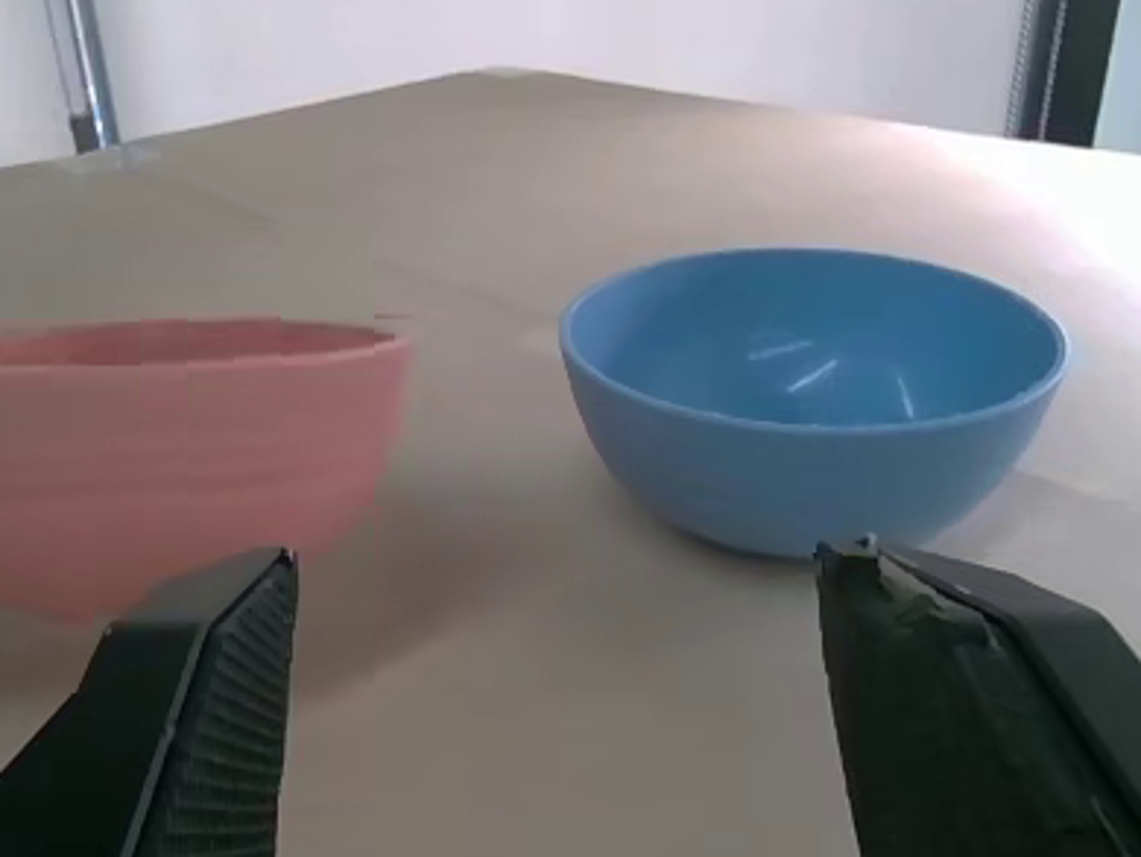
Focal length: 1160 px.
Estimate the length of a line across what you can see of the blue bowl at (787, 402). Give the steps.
Physical span ≈ 11.1 cm
Edge pixels: (577, 402), (1048, 402)
Apparent span = 1048 - 577 = 471 px
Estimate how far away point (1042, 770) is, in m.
0.064
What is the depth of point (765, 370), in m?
0.363
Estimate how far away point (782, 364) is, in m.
0.363
